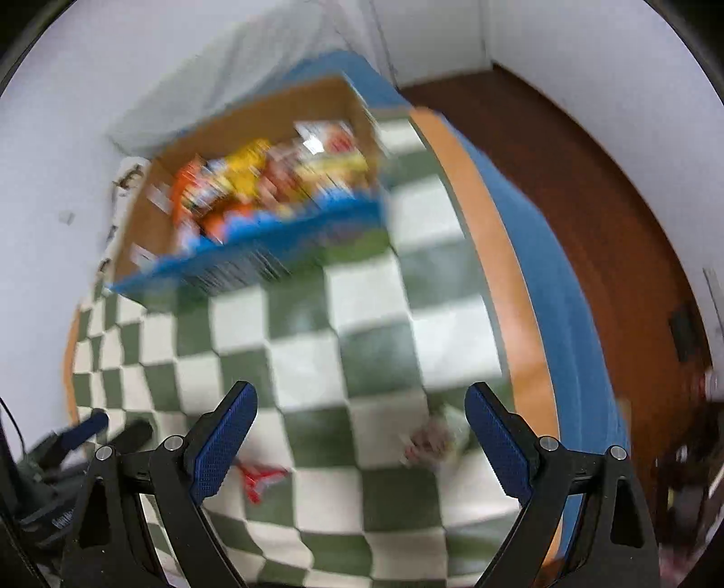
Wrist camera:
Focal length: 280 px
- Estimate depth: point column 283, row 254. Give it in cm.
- I'd estimate 25.1 cm.
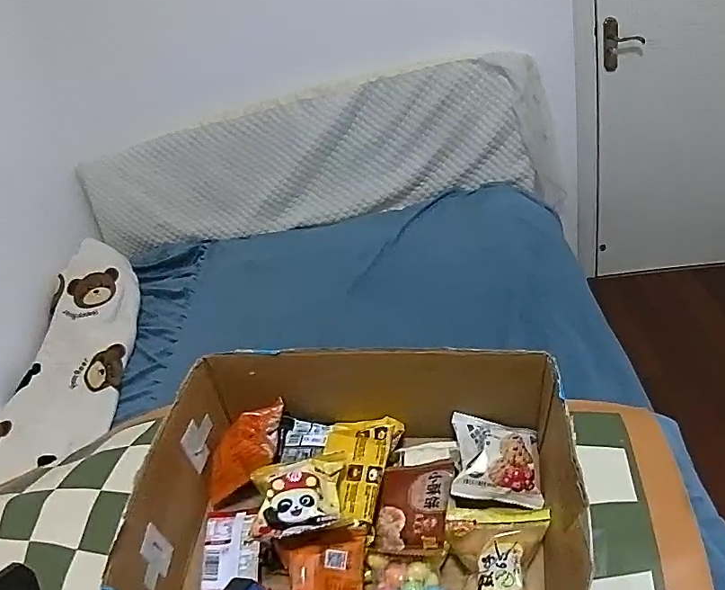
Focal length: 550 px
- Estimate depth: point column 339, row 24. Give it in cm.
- I'd estimate 158.3 cm.
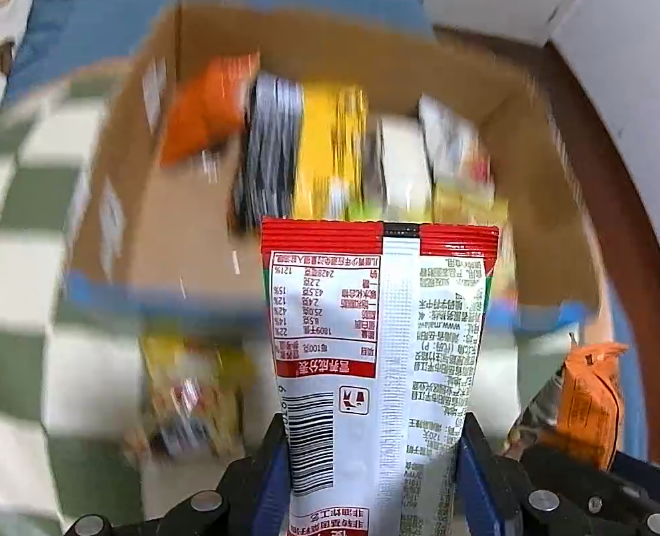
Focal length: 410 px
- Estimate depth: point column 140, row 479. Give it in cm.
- I'd estimate 24.5 cm.
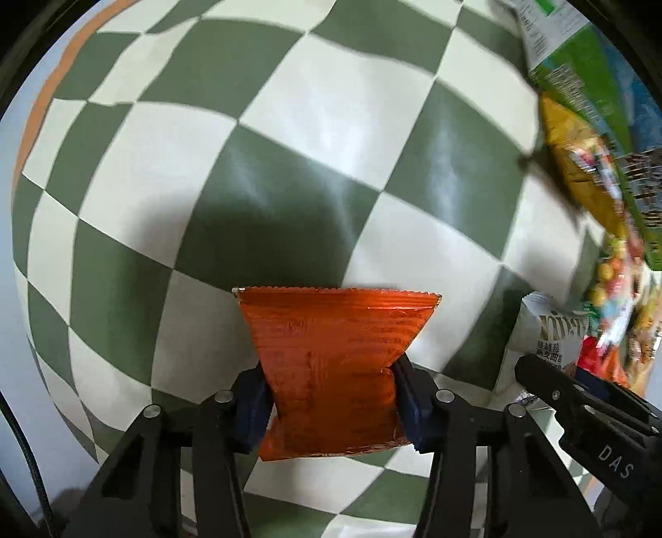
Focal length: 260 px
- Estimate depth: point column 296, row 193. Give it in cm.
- I'd estimate 9.9 cm.
